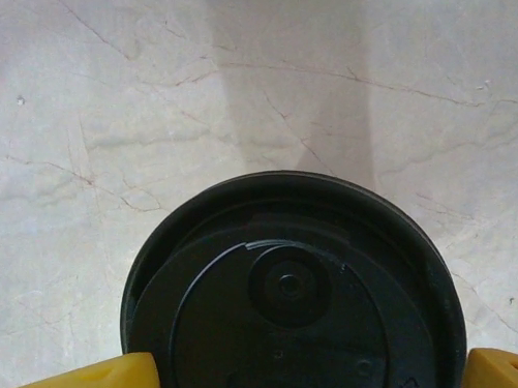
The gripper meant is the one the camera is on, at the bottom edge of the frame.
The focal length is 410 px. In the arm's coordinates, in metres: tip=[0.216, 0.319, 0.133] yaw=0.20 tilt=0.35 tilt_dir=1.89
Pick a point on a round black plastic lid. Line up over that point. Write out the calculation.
Round black plastic lid: pixel (293, 323)
Spot straight below the gripper: (309, 374)
Offset right in the image: about -0.003 m
Offset up in the image: about 0.013 m
Image right, in the arm's axes = (cos(yaw), sin(yaw)) = (cos(0.20), sin(0.20)) = (0.980, 0.199)
Image up, in the arm's axes = (-sin(yaw), cos(yaw)) = (-0.199, 0.980)
Move = offset right * image right + offset up * image up = -0.003 * (0.980, 0.199) + 0.013 * (-0.199, 0.980) = (-0.006, 0.012) m
New position = tip + move = (0.216, 0.319) + (-0.006, 0.012) = (0.210, 0.331) m
Distance to move = sqrt((-0.006)^2 + 0.012^2) = 0.013 m
Lined up already (within 0.02 m)? 0.013 < 0.02, so yes
